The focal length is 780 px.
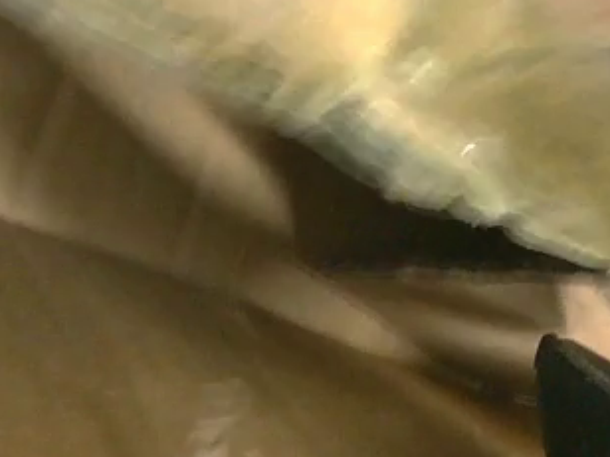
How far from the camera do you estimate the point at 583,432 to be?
11.7cm

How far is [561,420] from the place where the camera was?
12.9cm

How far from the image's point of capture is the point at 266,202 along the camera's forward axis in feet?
0.46

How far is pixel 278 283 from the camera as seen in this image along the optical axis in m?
0.14
